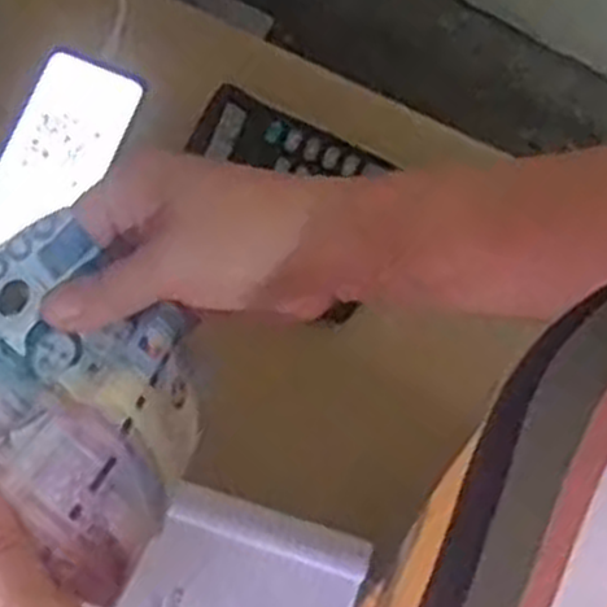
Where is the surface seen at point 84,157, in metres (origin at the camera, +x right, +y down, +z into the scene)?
(-0.148, -0.099, 0.695)

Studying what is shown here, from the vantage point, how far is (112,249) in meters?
0.405

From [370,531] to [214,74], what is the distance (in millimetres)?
337

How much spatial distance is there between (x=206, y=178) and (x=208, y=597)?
0.340 metres

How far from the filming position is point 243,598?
63.9 centimetres

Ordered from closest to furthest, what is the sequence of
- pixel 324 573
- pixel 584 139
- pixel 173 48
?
1. pixel 324 573
2. pixel 173 48
3. pixel 584 139

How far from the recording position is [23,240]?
379mm

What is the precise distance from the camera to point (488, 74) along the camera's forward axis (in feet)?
4.827

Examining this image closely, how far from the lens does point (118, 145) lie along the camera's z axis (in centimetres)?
70.1

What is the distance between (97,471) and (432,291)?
143 mm

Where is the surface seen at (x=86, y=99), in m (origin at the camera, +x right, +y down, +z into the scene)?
(-0.149, -0.140, 0.702)

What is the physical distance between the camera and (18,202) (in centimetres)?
68.5

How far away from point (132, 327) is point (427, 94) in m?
1.167

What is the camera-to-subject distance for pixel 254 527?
0.642 meters

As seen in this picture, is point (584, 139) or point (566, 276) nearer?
point (566, 276)

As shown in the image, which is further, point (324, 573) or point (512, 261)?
point (324, 573)

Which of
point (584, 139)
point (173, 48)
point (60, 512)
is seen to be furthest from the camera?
point (584, 139)

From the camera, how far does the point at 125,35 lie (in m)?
0.720

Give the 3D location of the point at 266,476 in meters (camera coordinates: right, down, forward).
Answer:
(-0.027, 0.123, 0.746)

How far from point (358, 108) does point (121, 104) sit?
16.4 cm

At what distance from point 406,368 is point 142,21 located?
0.988ft

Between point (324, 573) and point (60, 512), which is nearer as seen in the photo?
point (60, 512)

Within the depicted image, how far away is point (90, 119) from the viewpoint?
69.9 cm
